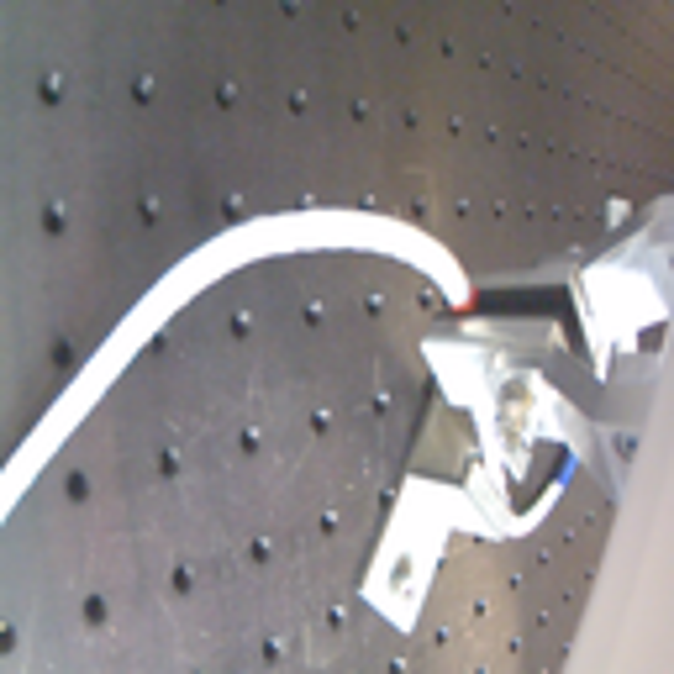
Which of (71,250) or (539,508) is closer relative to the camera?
(71,250)

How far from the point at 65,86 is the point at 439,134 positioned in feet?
0.45

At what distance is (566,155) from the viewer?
0.872 feet

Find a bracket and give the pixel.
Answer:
[434, 513]

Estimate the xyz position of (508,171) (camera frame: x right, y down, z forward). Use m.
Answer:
(0.078, -0.055, 0.232)

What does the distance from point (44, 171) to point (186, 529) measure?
0.258ft

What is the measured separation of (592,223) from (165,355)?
241 mm

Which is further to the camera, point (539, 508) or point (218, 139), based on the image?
point (539, 508)

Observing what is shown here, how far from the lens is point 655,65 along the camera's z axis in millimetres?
366

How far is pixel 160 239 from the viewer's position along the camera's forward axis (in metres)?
0.14

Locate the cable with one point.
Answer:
[229,250]

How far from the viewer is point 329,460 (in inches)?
6.73

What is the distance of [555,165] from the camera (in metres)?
0.26

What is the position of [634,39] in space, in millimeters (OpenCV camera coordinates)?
(218, -160, 340)

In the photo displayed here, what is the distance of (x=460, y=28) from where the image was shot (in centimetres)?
21.5

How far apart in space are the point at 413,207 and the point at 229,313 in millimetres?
79

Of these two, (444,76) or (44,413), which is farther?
(444,76)

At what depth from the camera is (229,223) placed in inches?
5.96

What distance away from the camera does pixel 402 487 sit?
0.19 metres
